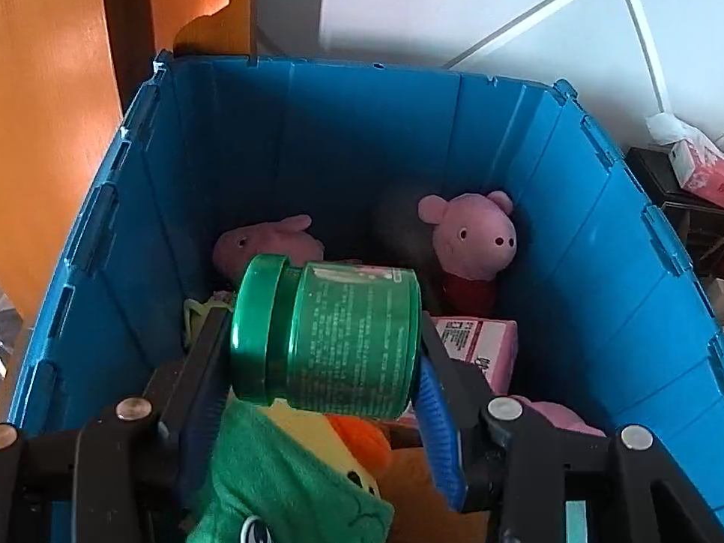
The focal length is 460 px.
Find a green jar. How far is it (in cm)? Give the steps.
Location: (325, 337)
Edges: (232, 326), (418, 347)
Size in pixels = √((418 − 232)² + (347 − 326)²) = 187 px
True size ≈ 4.2 cm
Distance from the camera = focal length × true size ÷ size in pixels = 460 × 4.2 ÷ 187 = 10.3 cm
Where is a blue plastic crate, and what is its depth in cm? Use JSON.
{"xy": [222, 145], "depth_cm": 45.7}
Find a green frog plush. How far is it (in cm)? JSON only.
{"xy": [292, 510], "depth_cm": 16.0}
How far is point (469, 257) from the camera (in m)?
0.45
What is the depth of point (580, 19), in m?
0.48
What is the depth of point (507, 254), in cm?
42.2
